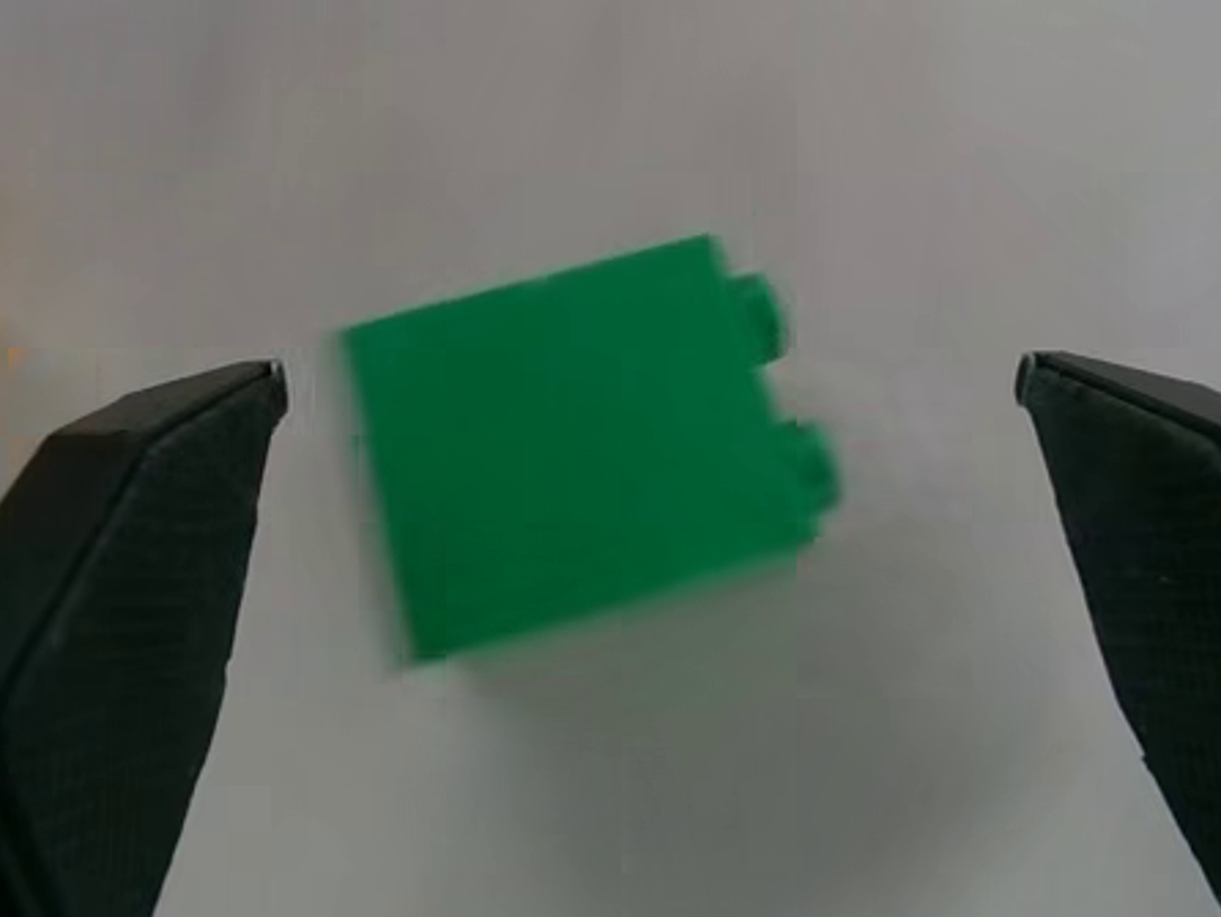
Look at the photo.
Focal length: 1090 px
Prompt: Is the green block more than 2.5 centimeters in width?
Response: yes

